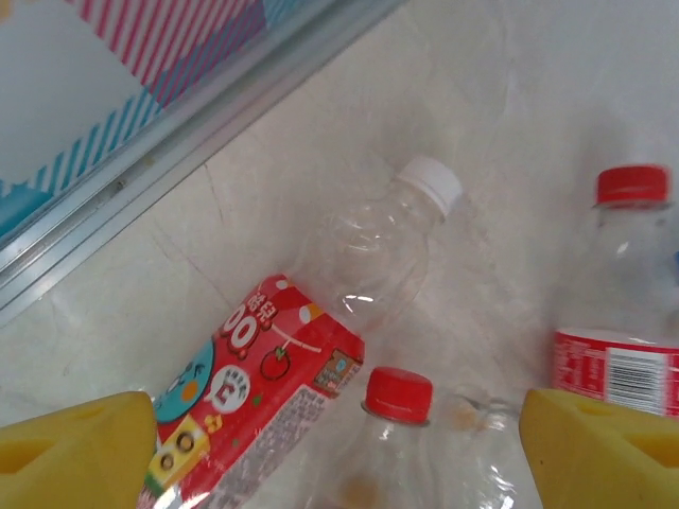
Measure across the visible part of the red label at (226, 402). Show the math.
Actual size ≈ 5.6 cm
Edges: (186, 366), (285, 455)
Apparent size = √((285 − 186)² + (455 − 366)²) = 133 px
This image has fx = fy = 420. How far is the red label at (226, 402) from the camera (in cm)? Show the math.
Depth = focal length × actual size / apparent size = 420 × 5.6 / 133 = 17.7 cm
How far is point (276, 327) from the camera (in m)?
0.165
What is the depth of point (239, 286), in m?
0.220
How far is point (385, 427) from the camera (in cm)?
22.3
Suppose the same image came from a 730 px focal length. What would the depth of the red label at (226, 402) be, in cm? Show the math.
Depth = focal length × actual size / apparent size = 730 × 5.6 / 133 = 30.7 cm
